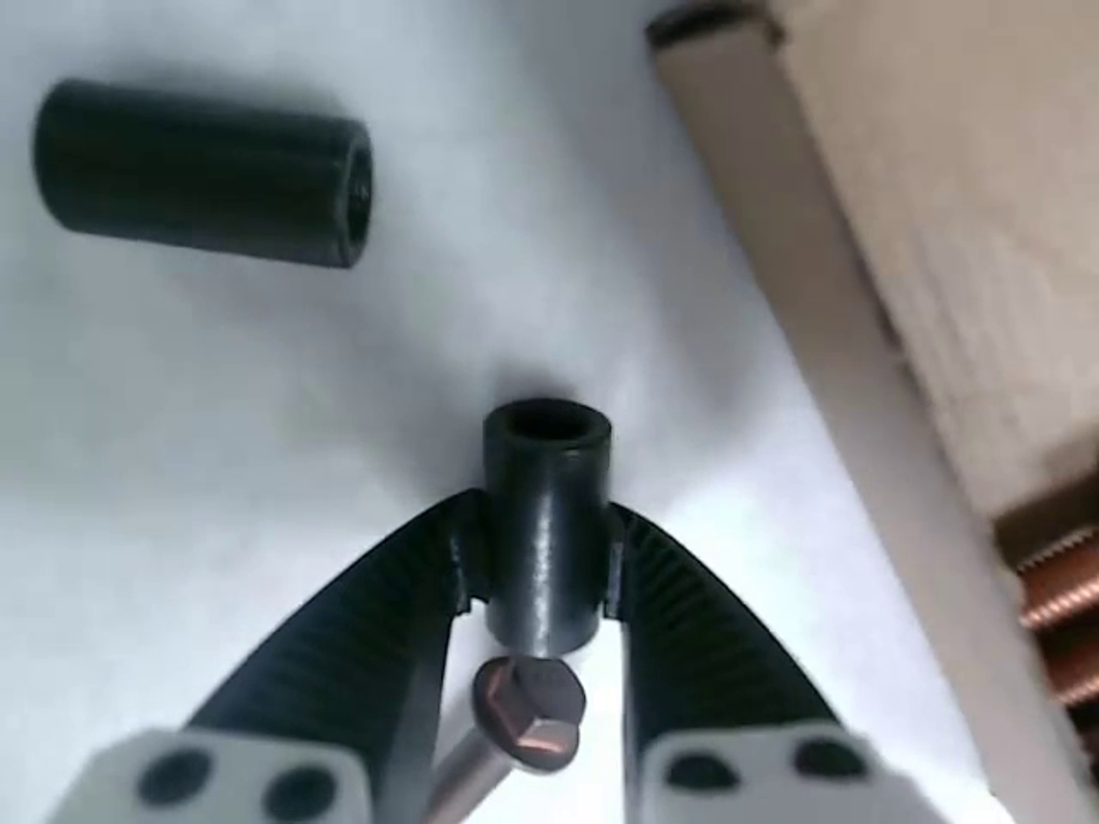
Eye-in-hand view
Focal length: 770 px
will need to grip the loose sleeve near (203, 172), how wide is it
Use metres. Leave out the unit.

0.016

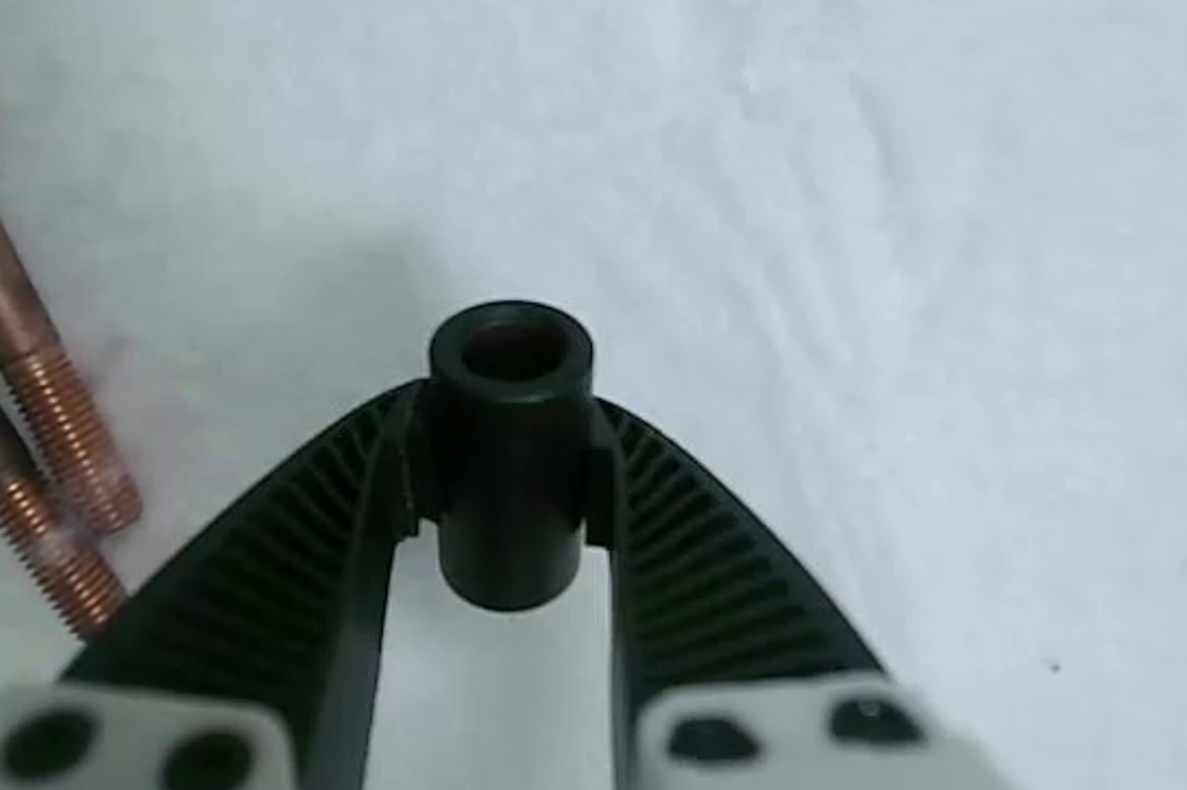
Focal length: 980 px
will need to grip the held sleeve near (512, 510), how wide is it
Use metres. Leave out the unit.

0.025

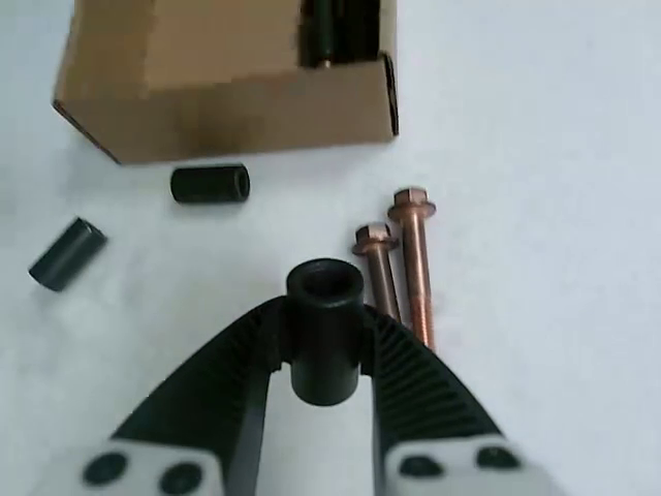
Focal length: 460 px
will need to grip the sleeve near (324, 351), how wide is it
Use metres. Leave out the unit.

0.020

